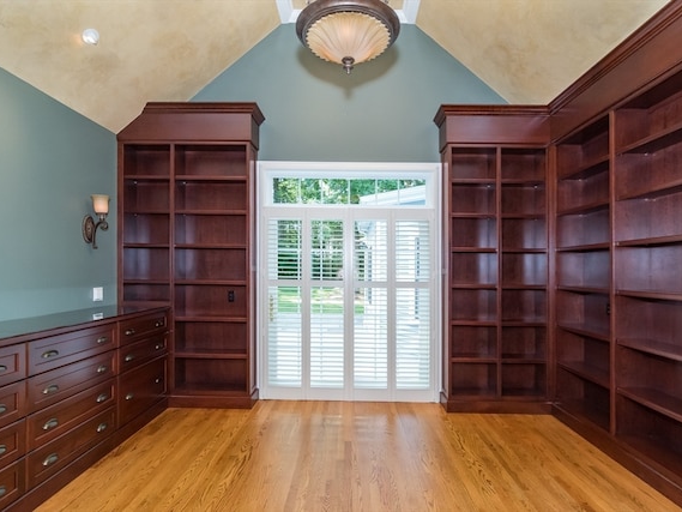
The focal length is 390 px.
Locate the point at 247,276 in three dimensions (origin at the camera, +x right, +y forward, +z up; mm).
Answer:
(-875, 3699, -192)

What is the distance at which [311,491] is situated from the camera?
2328 mm

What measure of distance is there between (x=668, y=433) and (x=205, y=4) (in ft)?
15.3

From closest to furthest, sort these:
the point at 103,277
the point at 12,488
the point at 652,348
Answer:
1. the point at 12,488
2. the point at 652,348
3. the point at 103,277

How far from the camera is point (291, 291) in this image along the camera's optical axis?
392 centimetres

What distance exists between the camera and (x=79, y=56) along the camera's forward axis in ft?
9.29

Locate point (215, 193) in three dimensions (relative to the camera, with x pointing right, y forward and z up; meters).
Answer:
(-1.26, 3.97, 0.63)

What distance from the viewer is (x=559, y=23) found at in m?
2.83

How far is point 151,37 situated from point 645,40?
3465 millimetres

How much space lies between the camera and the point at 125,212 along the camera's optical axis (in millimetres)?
3784

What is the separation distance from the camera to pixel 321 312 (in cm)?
389

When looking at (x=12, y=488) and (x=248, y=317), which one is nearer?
(x=12, y=488)

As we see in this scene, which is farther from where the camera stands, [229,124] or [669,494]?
[229,124]

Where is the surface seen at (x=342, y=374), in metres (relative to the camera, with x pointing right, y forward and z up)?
(0.01, 3.87, -1.17)

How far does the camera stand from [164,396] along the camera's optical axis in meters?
3.61

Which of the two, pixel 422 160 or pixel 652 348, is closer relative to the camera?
pixel 652 348

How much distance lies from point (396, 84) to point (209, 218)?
2.31 meters

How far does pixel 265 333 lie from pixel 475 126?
2.82 m

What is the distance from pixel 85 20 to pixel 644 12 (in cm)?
364

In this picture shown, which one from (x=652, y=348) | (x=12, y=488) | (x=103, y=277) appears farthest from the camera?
(x=103, y=277)

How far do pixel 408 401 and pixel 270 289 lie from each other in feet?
5.71

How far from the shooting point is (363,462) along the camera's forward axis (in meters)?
2.66

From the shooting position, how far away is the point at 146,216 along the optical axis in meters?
3.97
